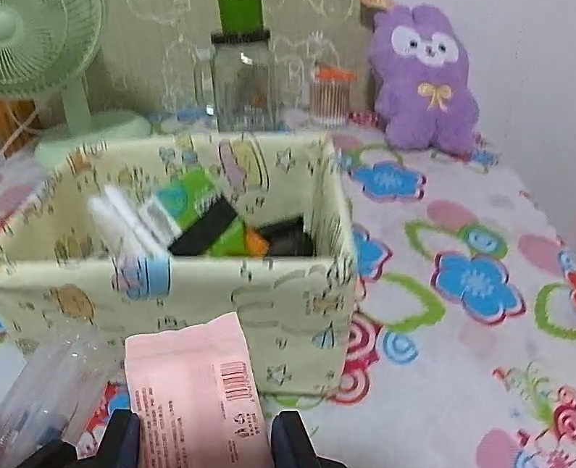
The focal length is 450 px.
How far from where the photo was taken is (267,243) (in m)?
0.297

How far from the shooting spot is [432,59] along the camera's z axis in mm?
523

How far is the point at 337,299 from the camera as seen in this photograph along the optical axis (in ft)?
0.661

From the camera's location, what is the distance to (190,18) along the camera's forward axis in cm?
60.6

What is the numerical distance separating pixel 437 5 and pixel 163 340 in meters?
0.643

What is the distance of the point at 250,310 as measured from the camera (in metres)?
0.205

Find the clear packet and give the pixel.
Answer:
(42,410)

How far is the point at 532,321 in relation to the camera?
0.302 m

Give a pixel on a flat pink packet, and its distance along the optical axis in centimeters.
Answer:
[209, 467], 10.3 centimeters

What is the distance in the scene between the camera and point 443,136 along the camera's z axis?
0.534 m

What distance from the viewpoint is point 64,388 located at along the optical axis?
12.6 centimetres

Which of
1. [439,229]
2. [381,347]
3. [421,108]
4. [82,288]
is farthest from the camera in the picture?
[421,108]

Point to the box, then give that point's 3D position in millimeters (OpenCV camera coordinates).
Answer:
[78, 308], at (-104, 35, 203)

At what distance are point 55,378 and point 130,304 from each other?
0.075 metres

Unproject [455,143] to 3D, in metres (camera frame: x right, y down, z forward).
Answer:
(0.215, -0.120, 0.536)

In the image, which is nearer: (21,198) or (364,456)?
(364,456)

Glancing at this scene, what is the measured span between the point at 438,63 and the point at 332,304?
44.4cm

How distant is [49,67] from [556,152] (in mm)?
779

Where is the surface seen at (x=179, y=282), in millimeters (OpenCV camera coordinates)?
(-48, 21, 194)

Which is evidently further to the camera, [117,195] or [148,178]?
[148,178]
